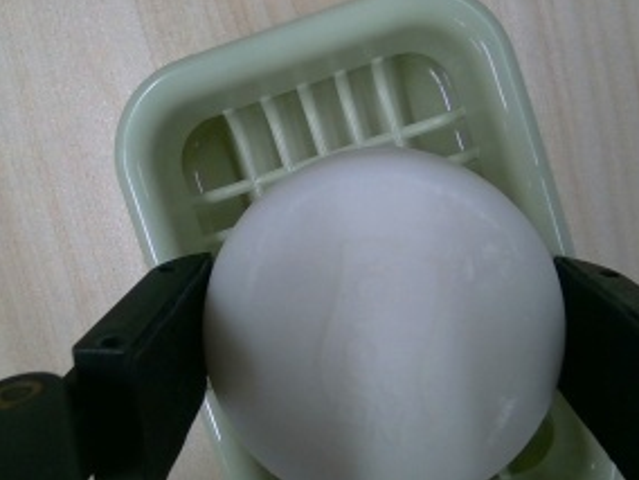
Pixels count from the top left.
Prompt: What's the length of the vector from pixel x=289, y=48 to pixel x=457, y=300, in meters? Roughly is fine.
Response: Close to 0.06 m.

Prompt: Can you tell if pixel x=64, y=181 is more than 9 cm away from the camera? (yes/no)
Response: Yes

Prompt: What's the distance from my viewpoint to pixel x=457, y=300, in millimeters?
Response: Somewhere near 70 mm.

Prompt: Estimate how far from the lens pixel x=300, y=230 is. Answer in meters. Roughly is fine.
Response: 0.07 m or so.

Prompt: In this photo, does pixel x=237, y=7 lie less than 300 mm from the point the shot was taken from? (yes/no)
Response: Yes

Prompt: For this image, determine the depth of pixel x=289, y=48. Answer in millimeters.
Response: Roughly 97 mm from the viewpoint.

